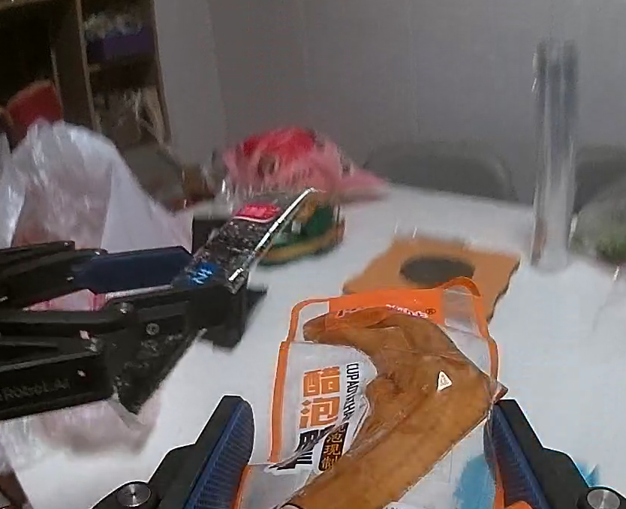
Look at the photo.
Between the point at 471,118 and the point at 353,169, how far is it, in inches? 20.6
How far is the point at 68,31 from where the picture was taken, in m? 1.279
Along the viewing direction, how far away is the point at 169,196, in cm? 143.1
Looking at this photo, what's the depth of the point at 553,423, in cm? 32.2
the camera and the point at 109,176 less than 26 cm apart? no
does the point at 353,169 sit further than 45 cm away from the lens yes
